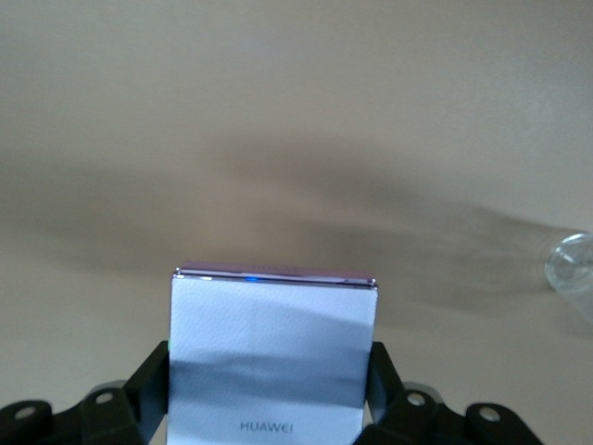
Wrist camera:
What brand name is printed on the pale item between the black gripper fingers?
HUAWEI
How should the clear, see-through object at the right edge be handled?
Gently, as it may be breakable
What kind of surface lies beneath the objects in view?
They are above a plain beige surface with soft shadows across it.
What's the depth to the spot at (287,16), in centimetres?
Roughly 24.8 cm
If you stretched a string from the phone located at (273,357) straight to the spot at (523,22), how long would it be, in centimetres?
Roughly 29.2 cm
i need the depth for the phone located at (273,357)
Answer in centimetres.
Roughly 13.6 cm
